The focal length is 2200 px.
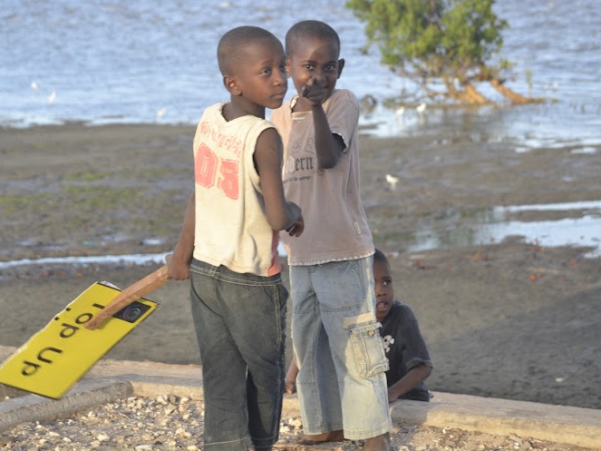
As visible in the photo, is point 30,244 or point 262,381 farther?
point 30,244

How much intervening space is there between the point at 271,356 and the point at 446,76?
30.7m

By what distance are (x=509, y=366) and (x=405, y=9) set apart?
24.4m

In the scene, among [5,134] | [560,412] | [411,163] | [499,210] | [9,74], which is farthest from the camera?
[9,74]

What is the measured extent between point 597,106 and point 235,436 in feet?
94.4

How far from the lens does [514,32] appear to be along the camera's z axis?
6356cm

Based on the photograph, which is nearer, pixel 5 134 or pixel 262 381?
pixel 262 381

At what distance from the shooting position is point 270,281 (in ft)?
23.9

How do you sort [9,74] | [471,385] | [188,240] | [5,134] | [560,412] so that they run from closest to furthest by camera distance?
[188,240] < [560,412] < [471,385] < [5,134] < [9,74]

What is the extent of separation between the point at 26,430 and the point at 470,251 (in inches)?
366

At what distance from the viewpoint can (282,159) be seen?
278 inches

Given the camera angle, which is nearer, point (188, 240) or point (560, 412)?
point (188, 240)

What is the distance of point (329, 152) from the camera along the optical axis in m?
7.73

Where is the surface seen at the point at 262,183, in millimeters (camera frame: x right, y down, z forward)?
(-120, -132, 6949)

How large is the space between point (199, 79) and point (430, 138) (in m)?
18.5

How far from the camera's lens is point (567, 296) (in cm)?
1518

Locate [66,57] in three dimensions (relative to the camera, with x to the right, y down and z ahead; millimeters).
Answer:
(-6513, -4670, 61161)

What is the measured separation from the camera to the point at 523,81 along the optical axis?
43.0 metres

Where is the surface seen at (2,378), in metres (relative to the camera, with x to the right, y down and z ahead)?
(-1.10, 0.57, 8.10)

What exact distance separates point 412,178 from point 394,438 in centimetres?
1613

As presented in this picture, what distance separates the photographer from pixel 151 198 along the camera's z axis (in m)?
23.3

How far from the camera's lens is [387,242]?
1921cm

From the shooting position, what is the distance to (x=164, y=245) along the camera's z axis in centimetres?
1946
